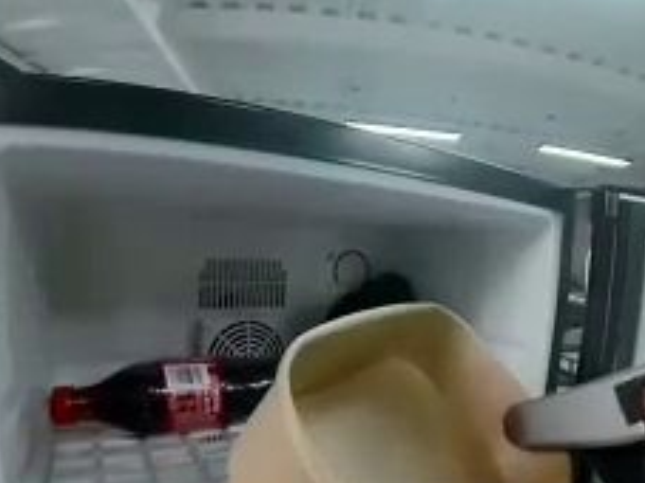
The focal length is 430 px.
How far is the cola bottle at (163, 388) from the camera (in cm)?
32.9
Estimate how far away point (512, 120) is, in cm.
416.6
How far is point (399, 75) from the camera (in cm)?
345.9
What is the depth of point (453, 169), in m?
0.25
